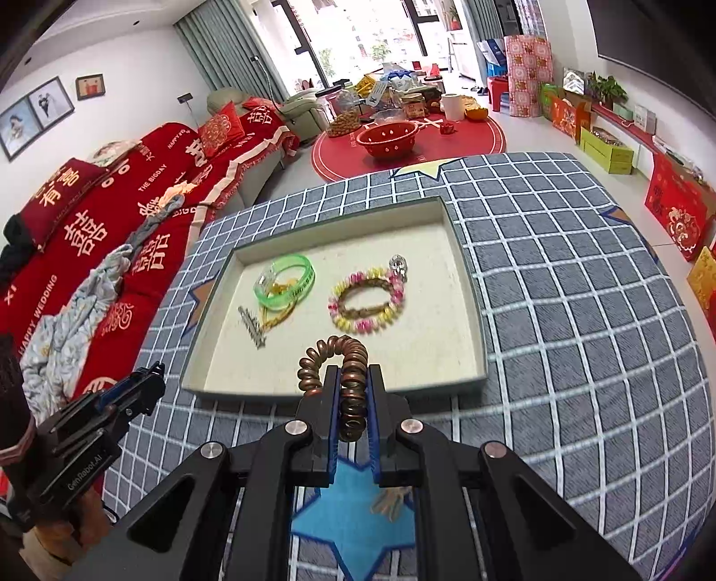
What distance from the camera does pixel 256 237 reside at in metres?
0.43

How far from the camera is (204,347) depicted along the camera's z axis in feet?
0.95

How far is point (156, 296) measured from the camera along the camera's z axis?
819 mm

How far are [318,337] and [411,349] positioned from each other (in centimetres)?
8.9

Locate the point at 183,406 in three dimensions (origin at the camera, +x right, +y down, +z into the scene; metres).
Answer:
(-0.199, 0.122, 0.269)

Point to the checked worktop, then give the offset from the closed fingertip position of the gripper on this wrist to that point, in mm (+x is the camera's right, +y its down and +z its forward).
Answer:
(559, 291), offset (193, -50, 74)

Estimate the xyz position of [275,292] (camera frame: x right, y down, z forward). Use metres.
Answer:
(-0.086, -0.015, 0.307)

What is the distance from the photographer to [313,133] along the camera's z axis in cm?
213.7

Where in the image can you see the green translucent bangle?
(286, 279)

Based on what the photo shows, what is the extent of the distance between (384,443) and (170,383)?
0.34 meters

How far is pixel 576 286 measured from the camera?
197 millimetres

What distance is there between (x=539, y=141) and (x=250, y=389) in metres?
2.13

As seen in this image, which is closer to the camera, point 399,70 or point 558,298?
point 558,298

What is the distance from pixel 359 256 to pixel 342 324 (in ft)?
0.31

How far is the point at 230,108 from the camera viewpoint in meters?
1.60

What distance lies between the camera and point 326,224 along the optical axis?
1.063ft

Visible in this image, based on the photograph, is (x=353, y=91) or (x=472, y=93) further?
(x=472, y=93)

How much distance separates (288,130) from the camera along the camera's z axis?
1918mm

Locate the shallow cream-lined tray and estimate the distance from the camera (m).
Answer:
(461, 270), 0.235 m

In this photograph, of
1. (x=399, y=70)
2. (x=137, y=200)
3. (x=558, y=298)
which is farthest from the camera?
(x=137, y=200)
